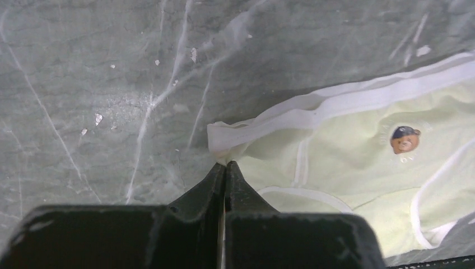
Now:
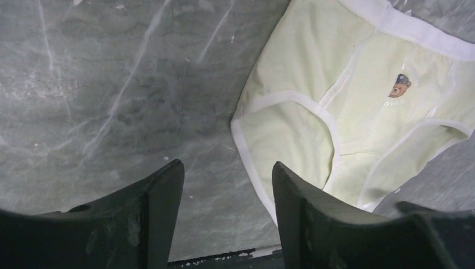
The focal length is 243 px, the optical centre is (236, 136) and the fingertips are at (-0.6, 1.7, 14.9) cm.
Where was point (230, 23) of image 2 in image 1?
[206, 114]
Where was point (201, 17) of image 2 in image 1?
[179, 118]
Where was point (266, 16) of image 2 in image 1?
[241, 100]
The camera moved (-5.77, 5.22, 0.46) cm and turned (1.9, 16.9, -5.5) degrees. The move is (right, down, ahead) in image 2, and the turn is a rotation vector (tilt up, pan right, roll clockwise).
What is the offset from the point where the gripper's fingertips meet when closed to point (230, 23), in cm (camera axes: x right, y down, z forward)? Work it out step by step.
Match in image 1: (206, 114)
Lens distortion: small
Corrected for the turn = (206, 114) rotated by (-1.9, -16.9, 5.5) degrees = (131, 114)
Parallax in x = 131 − 230 = -99 px
Pixels from centre = 131 − 236 = -105 px
Depth = (focal length × move right − pixels from centre × move ahead) ÷ parallax = (243 × (-5.77) − (-105) × 0.46) ÷ (-99) = (-1402.11 − (-48.3)) ÷ (-99) = -1353.81 ÷ (-99) = 13.7 cm
Right of the camera = (x − centre x) × depth ÷ focal length = (230 − 236) × 13.7 ÷ 243 = -0.3 cm
Down from the camera = (y − centre y) × depth ÷ focal length = (23 − 136) × 13.7 ÷ 243 = -6.4 cm
From the fingertips = (right, down, depth) − fingertips = (-0.3, -6.4, 13.7) − (-0.6, 1.7, 14.9) = (0.3, -8.1, -1.2) cm
Is that point where the fingertips would close? no
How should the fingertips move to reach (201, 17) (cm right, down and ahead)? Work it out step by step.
Match in image 1: (179, 118)
Lens distortion: small
Corrected for the turn = (179, 118) rotated by (-1.9, -16.9, 5.5) degrees = (97, 115)
Parallax in x = 97 − 201 = -104 px
Pixels from centre = 97 − 236 = -139 px
Depth = (focal length × move right − pixels from centre × move ahead) ÷ parallax = (243 × (-5.77) − (-139) × 0.46) ÷ (-104) = (-1402.11 − (-63.94)) ÷ (-104) = -1338.17 ÷ (-104) = 12.9 cm
Right of the camera = (x − centre x) × depth ÷ focal length = (201 − 236) × 12.9 ÷ 243 = -1.9 cm
Down from the camera = (y − centre y) × depth ÷ focal length = (17 − 136) × 12.9 ÷ 243 = -6.3 cm
From the fingertips = (right, down, depth) − fingertips = (-1.9, -6.3, 12.9) − (-0.6, 1.7, 14.9) = (-1.3, -8.0, -2.0) cm
Is that point where the fingertips would close? no
